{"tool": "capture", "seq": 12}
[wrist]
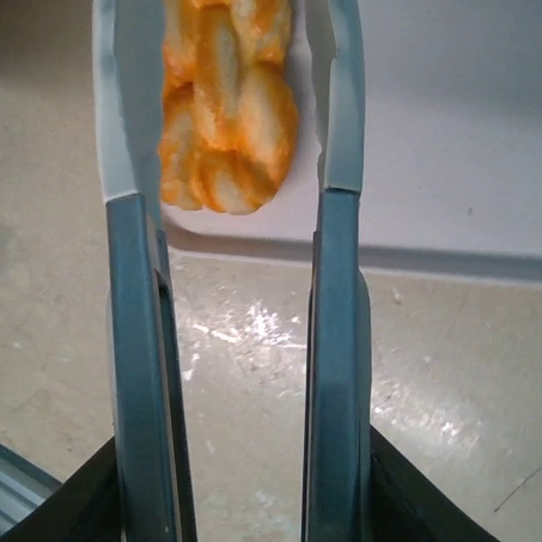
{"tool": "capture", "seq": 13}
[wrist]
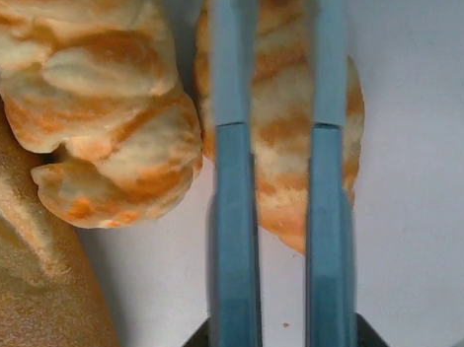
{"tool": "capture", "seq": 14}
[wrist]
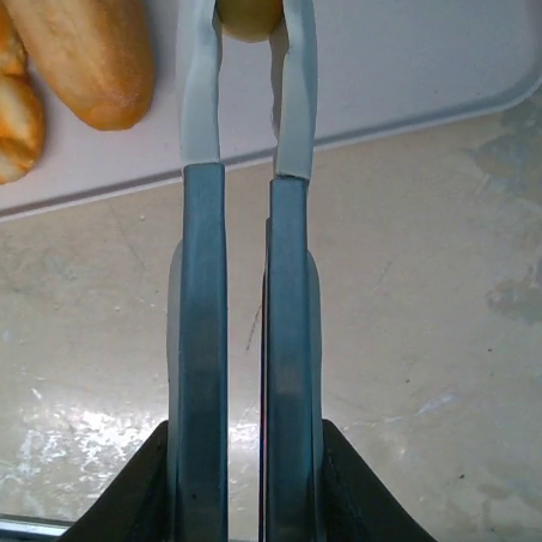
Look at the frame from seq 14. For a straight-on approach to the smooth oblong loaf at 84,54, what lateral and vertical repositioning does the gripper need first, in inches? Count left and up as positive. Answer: (3.4, 2.6)
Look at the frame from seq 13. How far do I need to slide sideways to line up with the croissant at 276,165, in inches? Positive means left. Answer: 0.1
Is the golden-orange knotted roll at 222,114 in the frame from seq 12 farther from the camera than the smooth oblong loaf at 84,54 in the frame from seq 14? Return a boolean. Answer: False
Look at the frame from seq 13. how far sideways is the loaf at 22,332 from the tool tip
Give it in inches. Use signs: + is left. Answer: 3.5
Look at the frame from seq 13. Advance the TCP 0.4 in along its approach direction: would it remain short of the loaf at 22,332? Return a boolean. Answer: True
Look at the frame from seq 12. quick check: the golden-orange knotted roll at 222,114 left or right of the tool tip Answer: left
